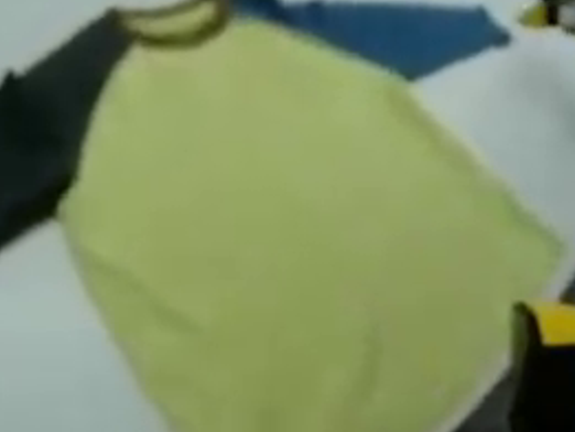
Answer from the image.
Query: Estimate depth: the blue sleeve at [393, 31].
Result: 51.8 cm
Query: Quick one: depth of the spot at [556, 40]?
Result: 67.6 cm
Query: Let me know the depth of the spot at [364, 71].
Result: 45.2 cm
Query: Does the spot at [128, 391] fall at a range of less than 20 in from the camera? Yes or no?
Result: Yes
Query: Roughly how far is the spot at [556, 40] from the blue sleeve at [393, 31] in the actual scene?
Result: 38.5 cm
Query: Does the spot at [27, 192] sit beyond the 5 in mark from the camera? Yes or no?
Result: Yes
